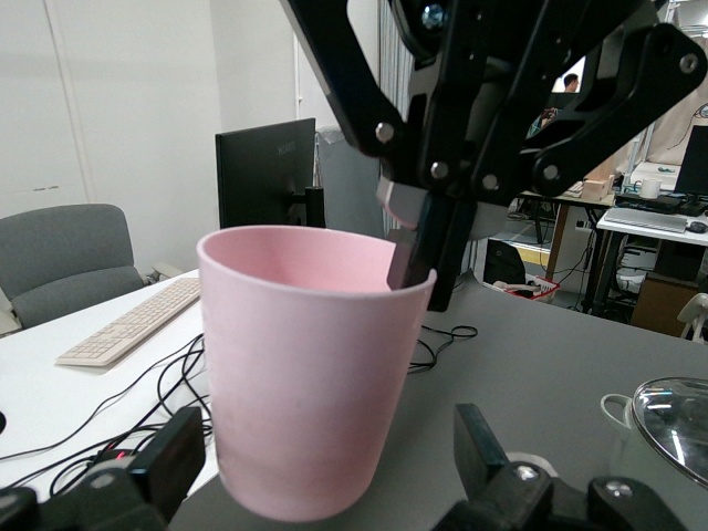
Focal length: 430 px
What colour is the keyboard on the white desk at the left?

Off-white or beige

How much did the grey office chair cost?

The photo can't tell us that.

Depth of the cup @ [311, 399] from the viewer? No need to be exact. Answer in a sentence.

The image puts the cup @ [311, 399] at a depth of 0.15 metres.

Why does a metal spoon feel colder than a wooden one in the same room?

Metal conducts heat away from your hand faster than wood does.

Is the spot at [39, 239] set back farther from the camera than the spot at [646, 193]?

no

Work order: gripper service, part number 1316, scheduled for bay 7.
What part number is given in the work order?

1316

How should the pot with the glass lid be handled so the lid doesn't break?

Keep it level and steady the lid

